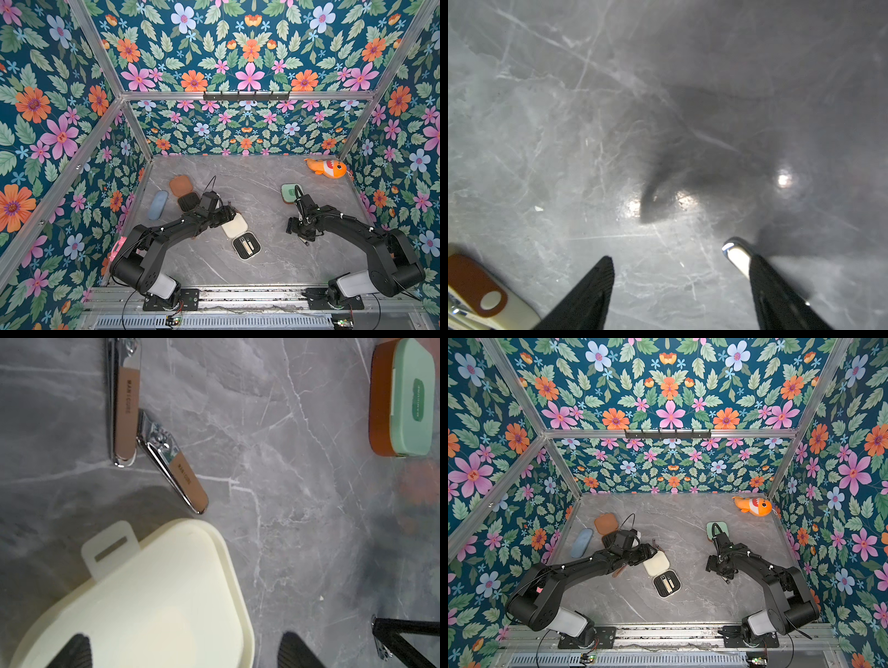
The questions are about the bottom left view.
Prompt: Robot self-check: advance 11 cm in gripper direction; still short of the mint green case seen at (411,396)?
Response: Yes.

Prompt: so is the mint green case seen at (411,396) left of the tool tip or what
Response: No.

